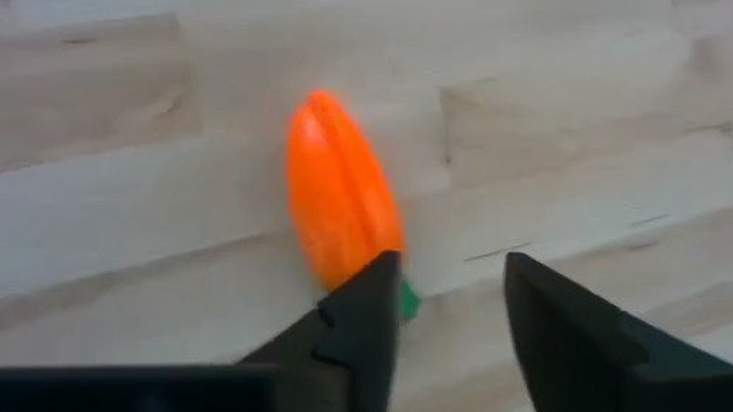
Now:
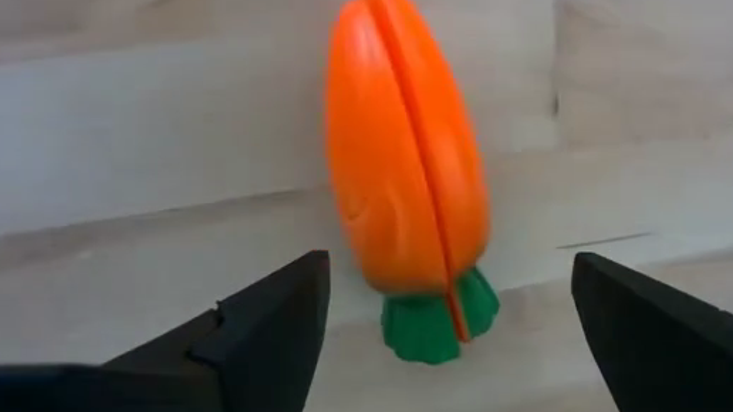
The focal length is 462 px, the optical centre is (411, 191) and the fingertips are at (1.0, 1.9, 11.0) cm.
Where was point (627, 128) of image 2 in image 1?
[500, 169]
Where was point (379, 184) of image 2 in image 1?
[329, 223]
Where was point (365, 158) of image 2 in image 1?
[318, 207]
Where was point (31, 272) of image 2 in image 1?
[65, 314]
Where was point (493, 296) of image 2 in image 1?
[417, 300]
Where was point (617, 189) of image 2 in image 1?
[500, 212]
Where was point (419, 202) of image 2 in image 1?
[357, 235]
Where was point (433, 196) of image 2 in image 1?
[364, 228]
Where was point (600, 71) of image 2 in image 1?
[476, 133]
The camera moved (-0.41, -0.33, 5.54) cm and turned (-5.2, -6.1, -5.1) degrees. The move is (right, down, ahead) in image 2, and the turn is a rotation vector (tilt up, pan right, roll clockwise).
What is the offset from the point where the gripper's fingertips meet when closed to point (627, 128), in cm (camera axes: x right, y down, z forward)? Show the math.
Same point in image 1: (500, 169)
Lens distortion: small
Without the rotation = (500, 169) rotated by (5.2, 6.1, 5.1) degrees = (557, 136)
Disparity in x = 557 - 627 = -70 px
Pixels from centre = 557 - 411 = 146 px
Depth = (focal length * move right - pixels from centre * move ahead) / disparity = (462 * (-0.41) - 146 * 5.54) / (-70) = (-189.42 - 808.84) / (-70) = -998.26 / (-70) = 14.3 cm
Right of the camera = (x - centre x) * depth / focal length = (627 - 411) * 14.3 / 462 = 6.7 cm
Down from the camera = (y - centre y) * depth / focal length = (128 - 191) * 14.3 / 462 = -2.0 cm
From the fingertips = (right, down, depth) - fingertips = (6.7, -2.0, 14.3) - (1.0, 1.9, 11.0) = (5.7, -3.9, 3.3) cm
Between the fingers? no
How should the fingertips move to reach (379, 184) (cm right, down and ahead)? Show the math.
Same point in image 1: (329, 223)
Lens distortion: small
Without the rotation = (329, 223) rotated by (5.2, 6.1, 5.1) degrees = (378, 176)
Disparity in y = 176 - 184 = -8 px, too small to triangulate
Estimated depth ~ 10.1 cm
Right of the camera = (x - centre x) * depth / focal length = (379 - 411) * 10.1 / 462 = -0.7 cm
Down from the camera = (y - centre y) * depth / focal length = (184 - 191) * 10.1 / 462 = -0.2 cm
From the fingertips = (right, down, depth) - fingertips = (-0.7, -0.2, 10.1) - (1.0, 1.9, 11.0) = (-1.7, -2.1, -0.9) cm
Between the fingers? no
